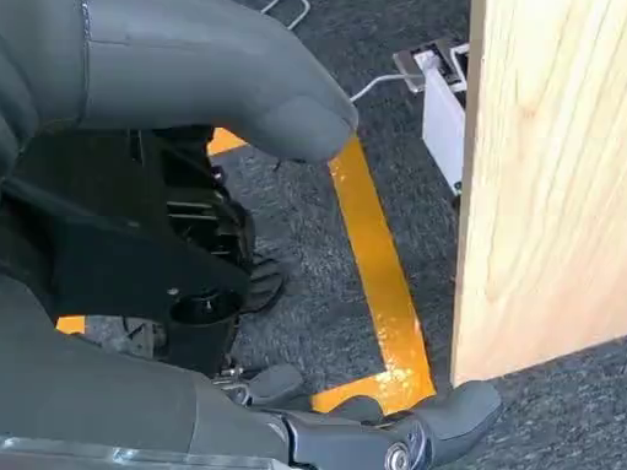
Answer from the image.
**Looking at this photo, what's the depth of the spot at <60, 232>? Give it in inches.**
10.5 in

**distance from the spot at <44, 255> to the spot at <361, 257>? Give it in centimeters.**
59.7 cm

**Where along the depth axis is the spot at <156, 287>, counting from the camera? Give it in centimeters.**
33.5 cm

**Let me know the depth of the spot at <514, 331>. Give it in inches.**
21.8 in

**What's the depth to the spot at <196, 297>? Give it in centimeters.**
38.6 cm

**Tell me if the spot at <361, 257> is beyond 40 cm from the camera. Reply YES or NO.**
YES

